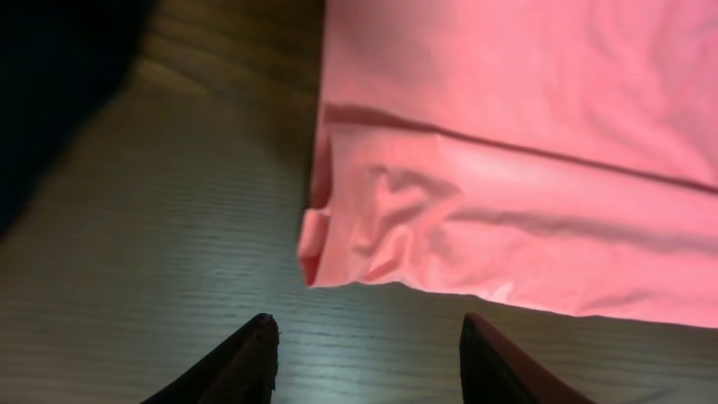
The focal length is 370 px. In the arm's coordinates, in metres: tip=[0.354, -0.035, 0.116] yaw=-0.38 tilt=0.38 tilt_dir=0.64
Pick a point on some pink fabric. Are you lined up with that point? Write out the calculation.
Pink fabric: pixel (514, 181)
Where the gripper would land: (317, 230)
Gap right in the image ≈ 0.127 m
Gap up in the image ≈ 0.029 m
Image right, in the arm's axes = (cos(yaw), sin(yaw)) = (cos(-0.38), sin(-0.38)) = (0.929, -0.371)
Image up, in the arm's axes = (-sin(yaw), cos(yaw)) = (0.371, 0.929)
Move = gap right · image right + gap up · image up = 0.127 · (0.929, -0.371) + 0.029 · (0.371, 0.929) = (0.129, -0.020) m
Target = tip + move = (0.354, -0.035) + (0.129, -0.020) = (0.483, -0.055) m
Length of the move = √(0.129² + (-0.020)²) = 0.131 m
Lined up (within 0.02 m)? 0.131 ≥ 0.02, so no
